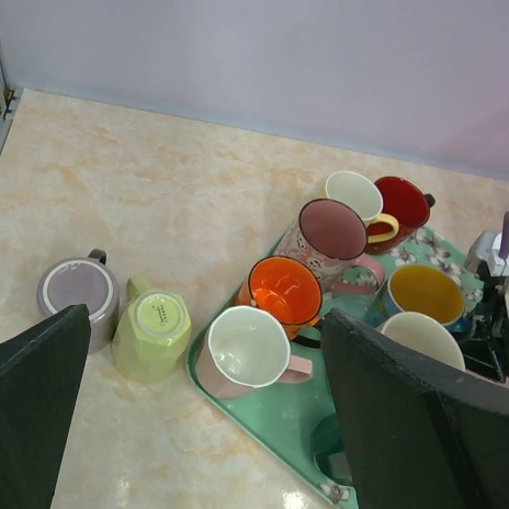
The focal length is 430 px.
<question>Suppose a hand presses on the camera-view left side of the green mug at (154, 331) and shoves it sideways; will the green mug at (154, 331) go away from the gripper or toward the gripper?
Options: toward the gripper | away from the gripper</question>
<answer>toward the gripper</answer>
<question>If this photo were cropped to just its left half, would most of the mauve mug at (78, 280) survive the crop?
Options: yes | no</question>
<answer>yes</answer>
